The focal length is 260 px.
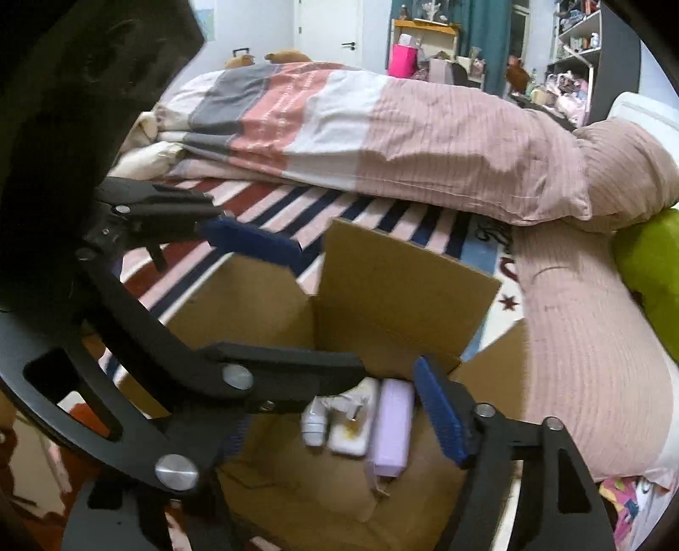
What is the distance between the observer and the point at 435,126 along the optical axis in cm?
38.9

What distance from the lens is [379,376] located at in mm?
253

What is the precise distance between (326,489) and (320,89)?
2.426 ft

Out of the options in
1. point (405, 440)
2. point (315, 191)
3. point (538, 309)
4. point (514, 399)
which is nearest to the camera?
point (514, 399)

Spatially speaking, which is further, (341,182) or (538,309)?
(341,182)

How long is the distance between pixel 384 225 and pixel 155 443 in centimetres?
47.5

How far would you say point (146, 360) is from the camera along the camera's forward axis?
0.052 metres

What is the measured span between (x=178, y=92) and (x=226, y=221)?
850mm

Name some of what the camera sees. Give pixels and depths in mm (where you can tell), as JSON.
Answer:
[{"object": "small white bottle", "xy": [313, 424], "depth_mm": 227}, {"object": "pink pillow", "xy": [594, 339]}, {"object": "lilac box", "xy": [393, 428], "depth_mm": 206}, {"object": "white tape dispenser", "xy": [344, 405], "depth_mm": 237}, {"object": "open cardboard box", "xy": [408, 288], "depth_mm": 183}]

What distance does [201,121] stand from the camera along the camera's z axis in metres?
0.523

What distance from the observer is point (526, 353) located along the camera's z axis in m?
0.112

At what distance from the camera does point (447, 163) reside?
1.242 feet

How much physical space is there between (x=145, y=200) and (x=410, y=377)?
0.805 feet

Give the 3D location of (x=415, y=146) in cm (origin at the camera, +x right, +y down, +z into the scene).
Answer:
(13.4, -25.2, 39.8)

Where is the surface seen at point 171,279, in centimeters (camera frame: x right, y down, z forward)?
(-27.4, -1.6, 36.6)

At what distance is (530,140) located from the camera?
298 millimetres

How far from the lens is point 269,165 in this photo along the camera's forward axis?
1.726ft

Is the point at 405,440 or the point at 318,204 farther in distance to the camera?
the point at 318,204
